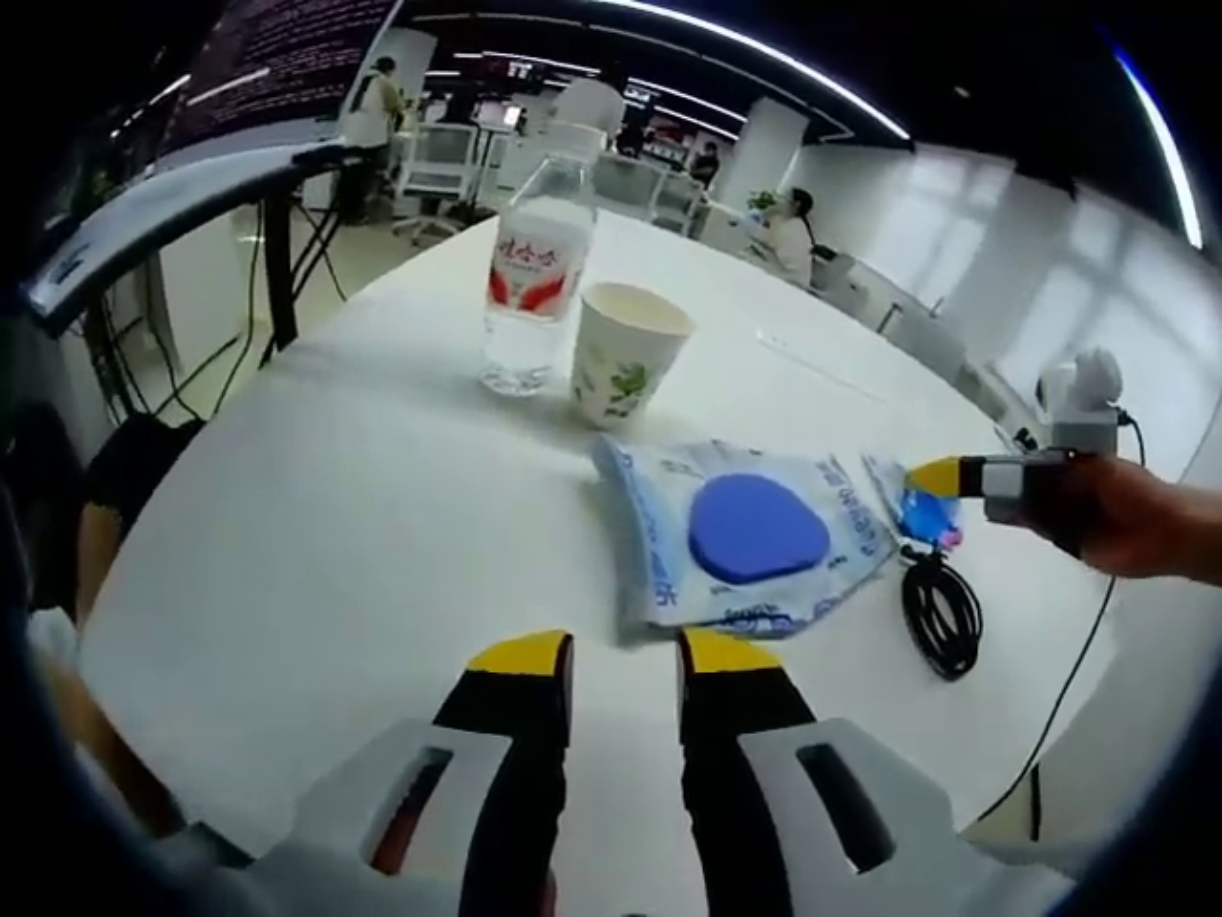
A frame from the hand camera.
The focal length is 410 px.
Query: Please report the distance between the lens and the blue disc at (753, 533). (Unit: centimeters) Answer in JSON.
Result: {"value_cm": 23.2}
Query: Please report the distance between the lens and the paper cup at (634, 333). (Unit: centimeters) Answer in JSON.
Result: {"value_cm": 21.5}
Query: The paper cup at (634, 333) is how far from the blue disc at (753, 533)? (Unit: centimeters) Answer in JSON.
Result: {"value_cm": 13.6}
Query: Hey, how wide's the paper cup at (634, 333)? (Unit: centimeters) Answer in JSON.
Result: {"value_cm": 5.8}
